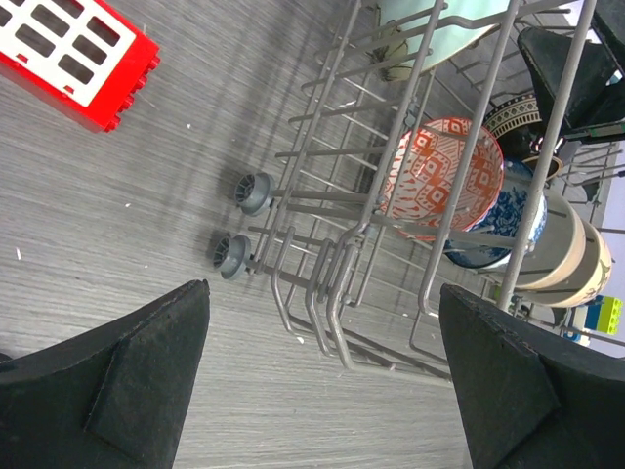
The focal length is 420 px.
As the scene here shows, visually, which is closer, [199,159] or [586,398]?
[586,398]

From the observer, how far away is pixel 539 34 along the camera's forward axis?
0.277m

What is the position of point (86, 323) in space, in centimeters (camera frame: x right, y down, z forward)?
(-15.2, 6.0, 28.8)

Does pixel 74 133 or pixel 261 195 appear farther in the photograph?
pixel 261 195

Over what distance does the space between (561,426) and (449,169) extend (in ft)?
1.192

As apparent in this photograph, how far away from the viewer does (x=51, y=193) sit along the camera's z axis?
27.0 cm

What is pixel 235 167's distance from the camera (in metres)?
0.342

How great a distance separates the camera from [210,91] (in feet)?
1.063

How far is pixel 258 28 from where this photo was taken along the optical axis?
0.342 m

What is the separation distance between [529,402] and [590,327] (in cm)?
79.7

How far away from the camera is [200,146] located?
32.4cm

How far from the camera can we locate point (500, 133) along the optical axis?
444mm

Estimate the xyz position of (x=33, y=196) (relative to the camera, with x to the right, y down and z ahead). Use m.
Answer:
(-0.171, -0.023, 0.265)

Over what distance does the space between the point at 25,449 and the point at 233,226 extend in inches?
11.27

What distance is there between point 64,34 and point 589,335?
84.1 centimetres

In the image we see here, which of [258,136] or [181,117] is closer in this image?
[181,117]

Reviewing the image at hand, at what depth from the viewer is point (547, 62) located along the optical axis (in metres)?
0.280
